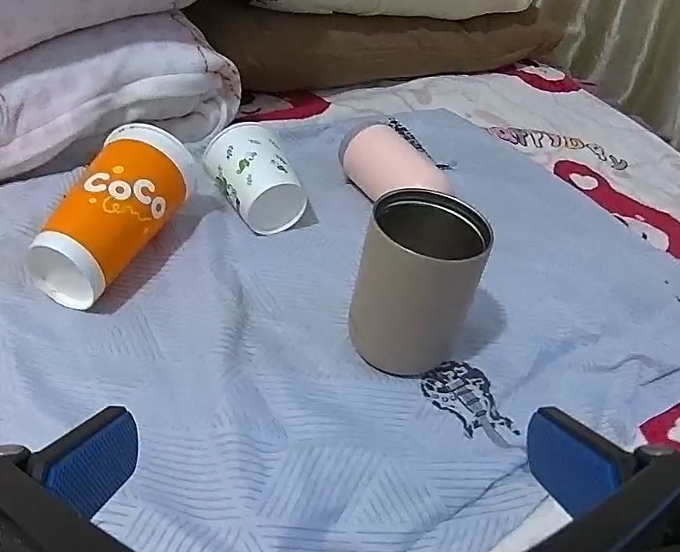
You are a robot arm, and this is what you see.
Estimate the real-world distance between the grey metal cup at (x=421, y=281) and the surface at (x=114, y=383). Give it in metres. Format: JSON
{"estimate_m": 0.196}
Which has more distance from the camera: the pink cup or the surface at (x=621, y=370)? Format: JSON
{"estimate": "pink cup"}
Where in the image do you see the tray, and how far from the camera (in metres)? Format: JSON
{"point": null, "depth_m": null}
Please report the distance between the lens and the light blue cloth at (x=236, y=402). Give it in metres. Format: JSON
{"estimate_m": 0.354}
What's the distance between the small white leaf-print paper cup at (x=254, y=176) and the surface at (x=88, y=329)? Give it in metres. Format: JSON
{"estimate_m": 0.174}
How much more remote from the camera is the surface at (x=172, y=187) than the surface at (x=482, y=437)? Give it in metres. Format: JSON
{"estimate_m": 0.066}
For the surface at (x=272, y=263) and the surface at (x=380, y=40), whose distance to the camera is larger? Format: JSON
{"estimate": "surface at (x=380, y=40)"}
